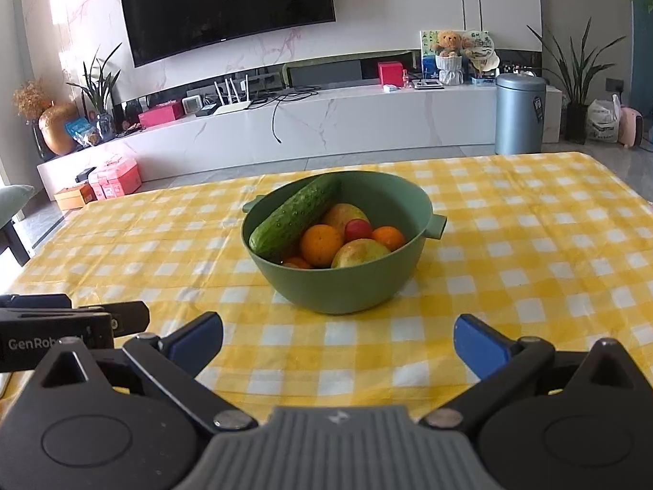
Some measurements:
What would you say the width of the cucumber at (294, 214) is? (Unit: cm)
Close to 3.6 cm.
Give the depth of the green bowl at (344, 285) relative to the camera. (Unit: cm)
Around 29.8 cm.
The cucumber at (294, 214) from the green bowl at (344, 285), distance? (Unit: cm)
It's about 10.2 cm.
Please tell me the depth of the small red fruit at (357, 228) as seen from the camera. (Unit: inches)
I'd say 14.6 in.
